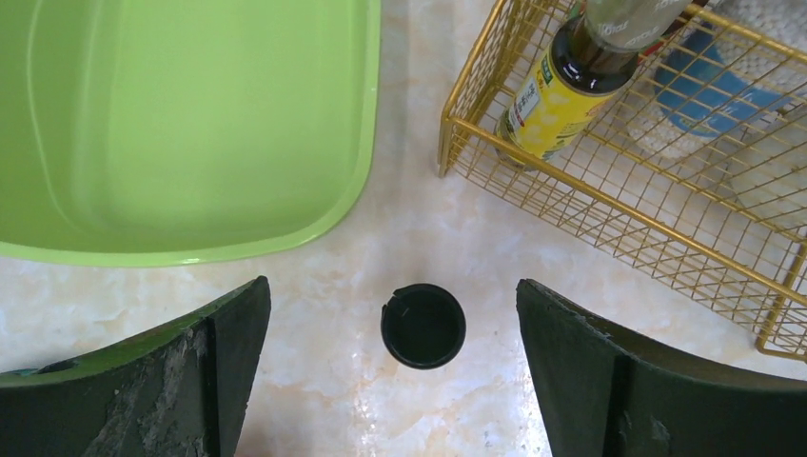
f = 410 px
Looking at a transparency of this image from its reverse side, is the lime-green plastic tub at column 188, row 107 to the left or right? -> right
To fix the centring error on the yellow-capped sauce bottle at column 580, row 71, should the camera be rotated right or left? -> right
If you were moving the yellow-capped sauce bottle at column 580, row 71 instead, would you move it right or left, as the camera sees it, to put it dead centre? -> left
